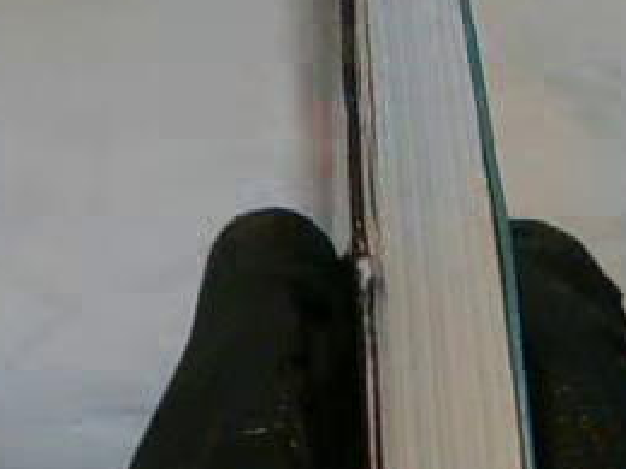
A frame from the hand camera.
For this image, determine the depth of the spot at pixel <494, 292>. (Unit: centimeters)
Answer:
~7.0 centimeters
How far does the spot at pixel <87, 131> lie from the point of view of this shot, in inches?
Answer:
~18.1 inches
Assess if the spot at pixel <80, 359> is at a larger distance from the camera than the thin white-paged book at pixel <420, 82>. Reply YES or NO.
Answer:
YES
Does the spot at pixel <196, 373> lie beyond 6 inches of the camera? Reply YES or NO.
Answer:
NO
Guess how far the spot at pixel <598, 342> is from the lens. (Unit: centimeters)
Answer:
~6.8 centimeters
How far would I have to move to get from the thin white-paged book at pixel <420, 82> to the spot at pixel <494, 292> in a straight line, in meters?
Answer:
~0.021 meters
